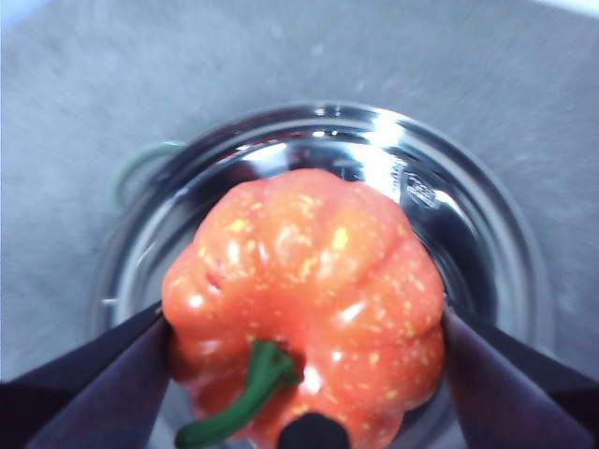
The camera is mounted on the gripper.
[request] Is the small glossy orange ribbed pumpkin at pixel (304, 314) nearer than 8 inches to the camera or not? Return a boolean.
[reply] True
[request] Is the spot at pixel (571, 277) nearer than 20 inches to the camera or not? Return a boolean.
[reply] True
[request] Is the spot at pixel (457, 130) nearer than 24 inches to the camera or not? Return a boolean.
[reply] True
[request] Is the spot at pixel (579, 258) nearer than 9.4 inches to the camera or not? Return a boolean.
[reply] False
[request] Is the spot at pixel (368, 149) nearer than 7 inches to the camera or not? Return a boolean.
[reply] False
[request] Is the spot at pixel (532, 18) nearer than 40 inches to the camera or not? Return a boolean.
[reply] True
[request] From the camera, how far is the spot at pixel (414, 316), in inches? Answer in a sentence.
[reply] From the viewpoint of this photo, the spot at pixel (414, 316) is 4.2 inches away.
[request] What's the depth of the spot at pixel (310, 316) in this frame, in inches? Answer in a sentence.
[reply] The spot at pixel (310, 316) sits 4.2 inches from the camera.
